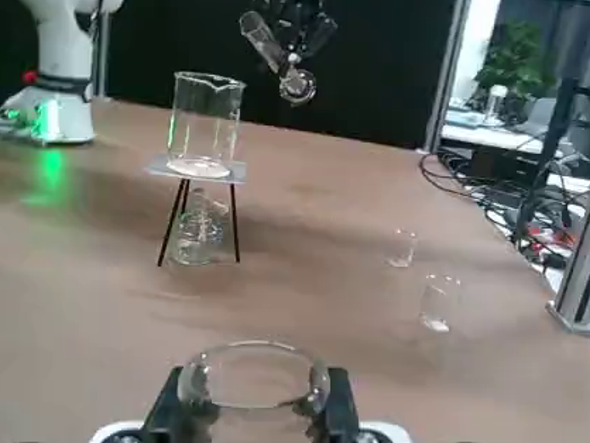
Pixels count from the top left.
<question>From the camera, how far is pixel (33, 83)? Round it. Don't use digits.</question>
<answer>one hundred eighteen centimetres</answer>
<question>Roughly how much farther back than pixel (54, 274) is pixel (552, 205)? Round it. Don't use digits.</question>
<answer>sixty-six centimetres</answer>
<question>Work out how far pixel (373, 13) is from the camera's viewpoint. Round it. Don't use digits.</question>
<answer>one hundred seventy-one centimetres</answer>
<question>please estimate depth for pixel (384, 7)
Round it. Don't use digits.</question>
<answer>one hundred seventy centimetres</answer>
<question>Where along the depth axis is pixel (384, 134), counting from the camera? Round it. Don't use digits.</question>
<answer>one hundred eighty-six centimetres</answer>
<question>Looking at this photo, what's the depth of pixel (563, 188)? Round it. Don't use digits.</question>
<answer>one hundred forty-eight centimetres</answer>
